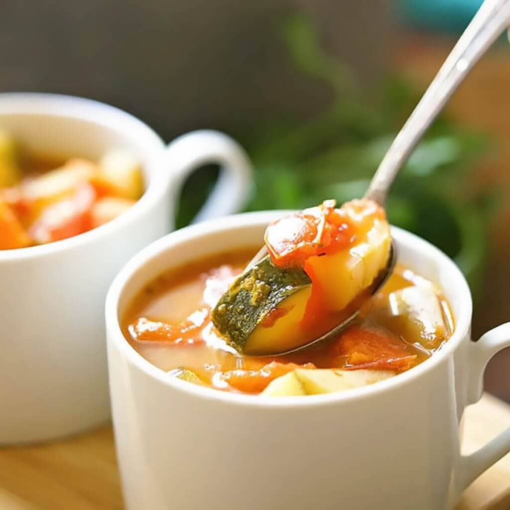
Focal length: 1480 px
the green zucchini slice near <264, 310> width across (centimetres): 2
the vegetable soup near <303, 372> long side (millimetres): 82
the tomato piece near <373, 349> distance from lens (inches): 14
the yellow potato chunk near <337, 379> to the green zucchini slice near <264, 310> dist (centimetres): 3
